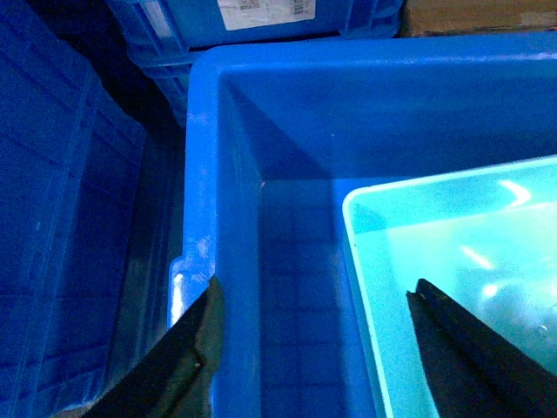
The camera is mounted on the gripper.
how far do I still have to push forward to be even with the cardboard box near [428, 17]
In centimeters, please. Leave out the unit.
36.5
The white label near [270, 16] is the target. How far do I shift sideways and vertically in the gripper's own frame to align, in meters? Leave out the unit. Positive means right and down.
[-0.023, -0.064]
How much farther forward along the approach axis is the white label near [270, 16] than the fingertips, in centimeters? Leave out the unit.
31.5
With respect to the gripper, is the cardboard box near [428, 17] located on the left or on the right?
right
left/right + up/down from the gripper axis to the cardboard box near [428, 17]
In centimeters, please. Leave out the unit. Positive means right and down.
[14.7, -6.3]
